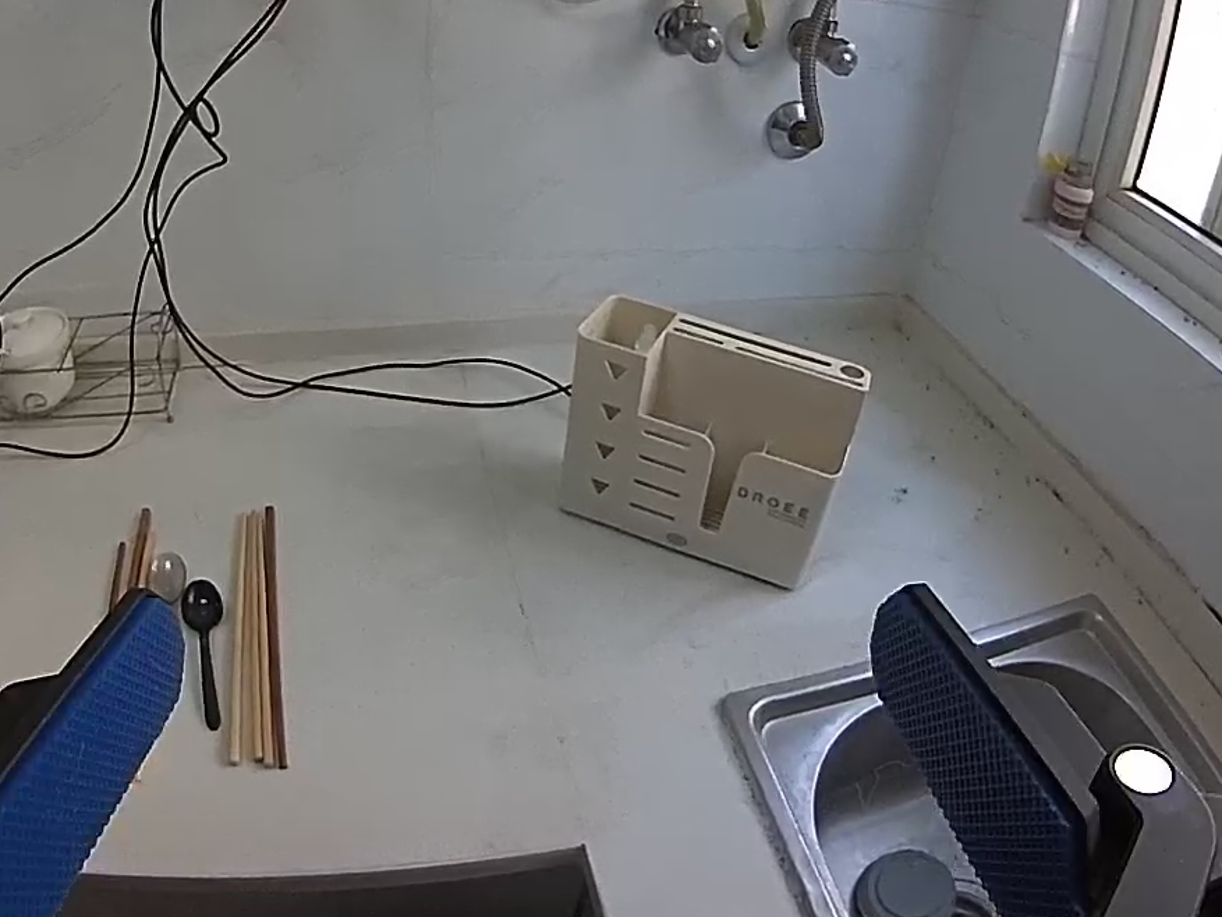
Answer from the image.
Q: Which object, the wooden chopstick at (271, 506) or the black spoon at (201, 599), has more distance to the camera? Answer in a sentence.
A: In this photo, of the wooden chopstick at (271, 506) and the black spoon at (201, 599), the more distant one is the wooden chopstick.
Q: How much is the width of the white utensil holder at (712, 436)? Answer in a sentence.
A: The width across the white utensil holder at (712, 436) works out to 0.204 meters.
